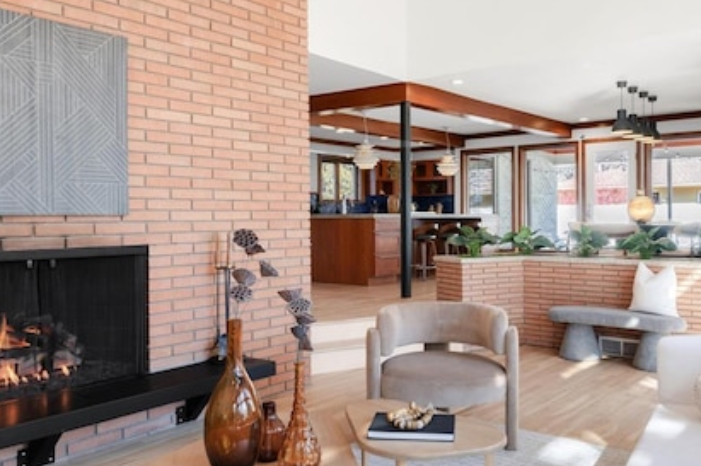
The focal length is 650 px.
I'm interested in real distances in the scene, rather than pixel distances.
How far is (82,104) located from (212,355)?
1.62m

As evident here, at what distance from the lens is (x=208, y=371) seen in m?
3.84

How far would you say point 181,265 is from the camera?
399 centimetres

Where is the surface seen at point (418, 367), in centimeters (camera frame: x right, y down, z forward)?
(36, 70, 334)

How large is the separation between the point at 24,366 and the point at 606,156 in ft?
30.2

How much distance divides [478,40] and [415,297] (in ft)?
9.79

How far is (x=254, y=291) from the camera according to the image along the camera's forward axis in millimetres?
4384

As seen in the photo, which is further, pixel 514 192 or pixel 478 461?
pixel 514 192

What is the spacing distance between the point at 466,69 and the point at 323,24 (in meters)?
1.48

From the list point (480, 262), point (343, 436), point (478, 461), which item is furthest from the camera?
point (480, 262)

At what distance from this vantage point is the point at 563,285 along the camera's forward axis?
6.12m

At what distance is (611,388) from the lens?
453 centimetres

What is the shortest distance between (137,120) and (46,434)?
1701 mm

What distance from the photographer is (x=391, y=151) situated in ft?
42.2

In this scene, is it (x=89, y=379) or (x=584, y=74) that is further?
(x=584, y=74)

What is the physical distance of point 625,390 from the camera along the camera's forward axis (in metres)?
4.47

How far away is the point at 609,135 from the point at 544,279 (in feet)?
15.7

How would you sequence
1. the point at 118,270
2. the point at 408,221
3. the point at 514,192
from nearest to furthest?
the point at 118,270 < the point at 408,221 < the point at 514,192

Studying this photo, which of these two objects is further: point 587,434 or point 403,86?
point 403,86

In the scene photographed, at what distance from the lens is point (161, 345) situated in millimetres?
3884

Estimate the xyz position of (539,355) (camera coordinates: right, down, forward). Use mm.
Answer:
(1709, 1107, 5726)

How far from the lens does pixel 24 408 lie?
3.12 metres

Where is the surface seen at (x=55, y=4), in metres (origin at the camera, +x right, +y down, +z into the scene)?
(-1.46, -1.14, 3.46)
